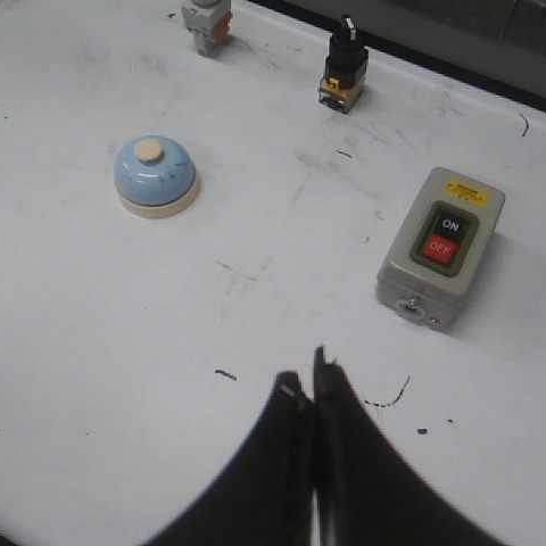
[INFO] true length of the switch box @ (430,266): 10.6 cm
[INFO] the switch box @ (430,266) real width: 5.4 cm
[INFO] depth of the switch box @ (430,266): 35.2 cm
